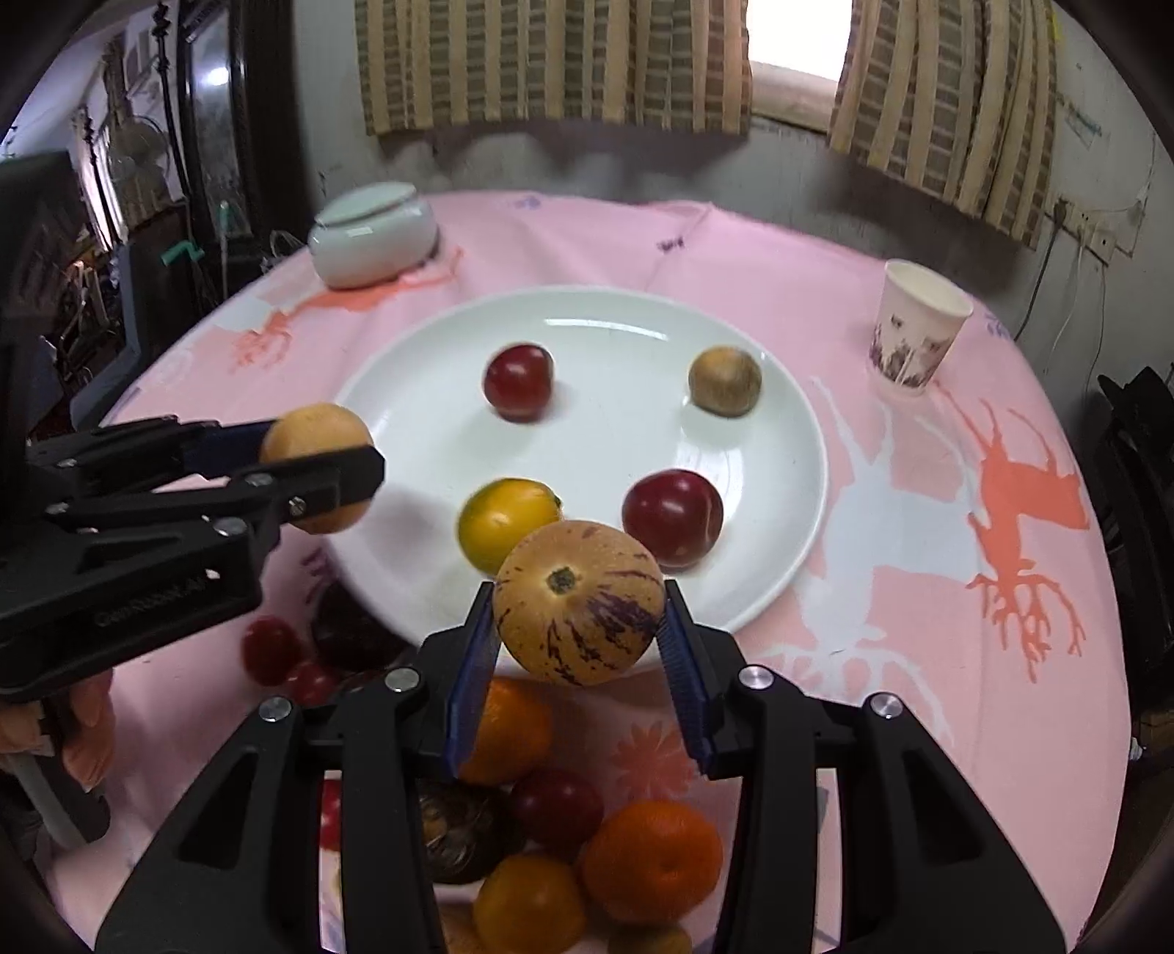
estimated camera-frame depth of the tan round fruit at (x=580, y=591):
0.096 metres
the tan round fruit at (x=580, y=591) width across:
0.039 metres
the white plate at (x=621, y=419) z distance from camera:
0.250 metres
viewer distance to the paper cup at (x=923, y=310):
0.212 metres
